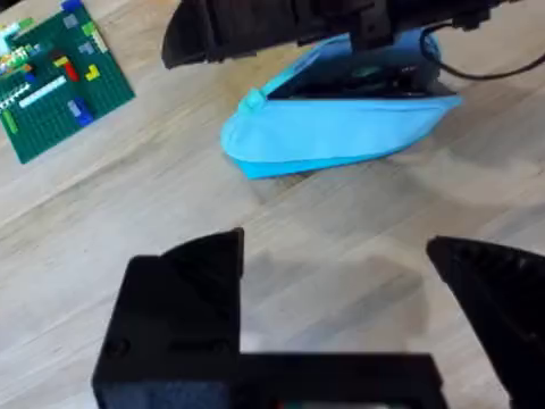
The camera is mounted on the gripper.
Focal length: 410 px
As the crow flies, the spot at (56, 57) to the bag located at (340, 119) is 13.9 inches.
Measured from the camera, the bag located at (340, 119) is 15.2 inches away.
The spot at (38, 340) sits 17.4 inches from the camera.
